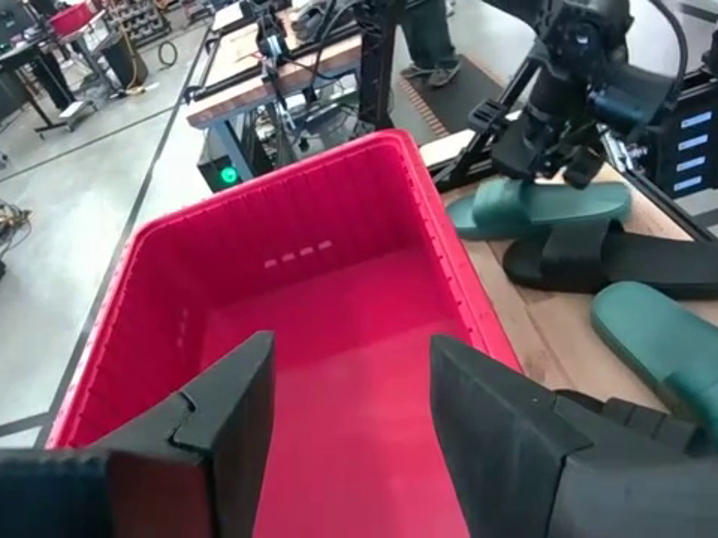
- estimated 3D distance, point (x=211, y=206) to point (x=2, y=425): 186.9 centimetres
- d(point (x=298, y=301), point (x=365, y=368)): 19.0 centimetres
- point (x=2, y=425) depth: 187.2 centimetres
- shallower of point (x=298, y=301) and point (x=507, y=422): point (x=507, y=422)
- point (x=657, y=81) depth (from camera): 54.3 centimetres
- point (x=278, y=444) z distance from camera: 59.3 centimetres
